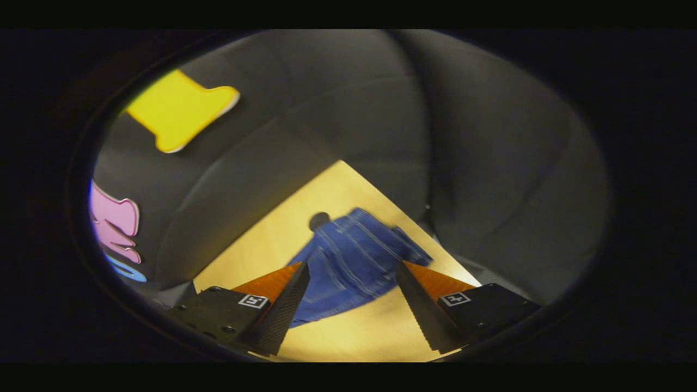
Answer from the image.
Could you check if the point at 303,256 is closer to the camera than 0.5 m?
yes
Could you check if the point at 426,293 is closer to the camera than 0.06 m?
no
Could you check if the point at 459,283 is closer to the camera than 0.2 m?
yes
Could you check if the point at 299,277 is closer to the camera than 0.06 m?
no
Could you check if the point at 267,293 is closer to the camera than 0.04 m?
no
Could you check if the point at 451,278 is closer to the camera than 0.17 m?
yes
